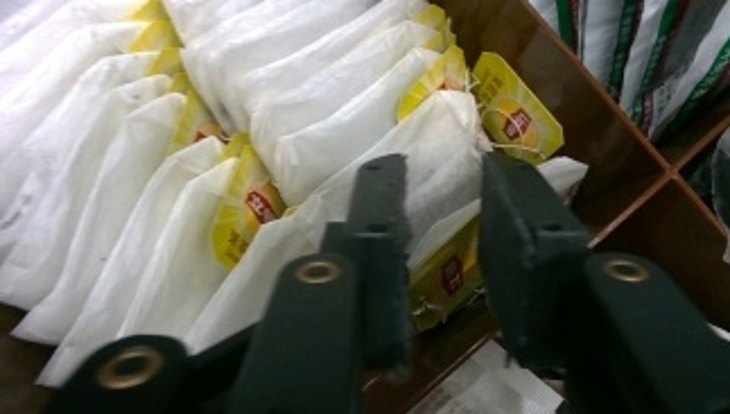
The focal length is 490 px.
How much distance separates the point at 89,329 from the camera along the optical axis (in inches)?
3.96

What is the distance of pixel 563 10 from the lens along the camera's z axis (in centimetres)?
11.6

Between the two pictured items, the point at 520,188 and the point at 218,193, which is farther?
the point at 218,193

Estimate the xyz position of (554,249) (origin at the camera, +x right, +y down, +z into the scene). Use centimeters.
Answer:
(2.9, 0.7, 7.2)

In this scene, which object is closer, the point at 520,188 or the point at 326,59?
the point at 520,188

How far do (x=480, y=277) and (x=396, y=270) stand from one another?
0.032 meters

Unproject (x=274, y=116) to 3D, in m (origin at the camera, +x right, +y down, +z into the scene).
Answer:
(-0.020, -0.020, 0.112)

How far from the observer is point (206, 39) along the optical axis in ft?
0.375

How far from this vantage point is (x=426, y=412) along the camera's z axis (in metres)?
0.104

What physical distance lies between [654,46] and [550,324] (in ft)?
0.249

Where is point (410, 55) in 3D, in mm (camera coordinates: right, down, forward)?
(11, -37, 120)

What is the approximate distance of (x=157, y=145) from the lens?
11.3 cm

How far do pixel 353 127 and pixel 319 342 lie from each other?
0.064 meters

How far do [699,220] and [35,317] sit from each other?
0.440ft

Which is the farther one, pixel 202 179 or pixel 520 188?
pixel 202 179

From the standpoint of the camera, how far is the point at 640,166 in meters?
0.104

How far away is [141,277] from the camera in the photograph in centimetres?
10.5

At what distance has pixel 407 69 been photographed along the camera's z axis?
119 millimetres

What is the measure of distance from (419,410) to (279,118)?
71 millimetres

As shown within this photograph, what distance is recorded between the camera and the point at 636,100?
4.67 inches
